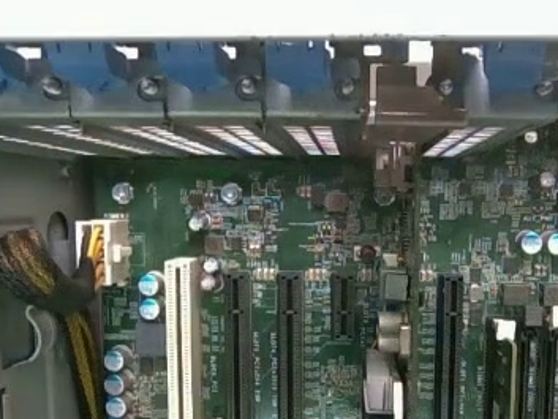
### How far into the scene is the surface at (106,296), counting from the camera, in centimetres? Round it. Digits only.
25

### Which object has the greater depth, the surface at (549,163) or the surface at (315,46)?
surface at (549,163)

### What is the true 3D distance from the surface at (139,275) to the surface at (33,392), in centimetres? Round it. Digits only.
6

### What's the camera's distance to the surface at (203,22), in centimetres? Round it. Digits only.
9

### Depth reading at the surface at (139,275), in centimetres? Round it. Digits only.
25

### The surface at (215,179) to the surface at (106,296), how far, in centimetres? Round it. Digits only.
6

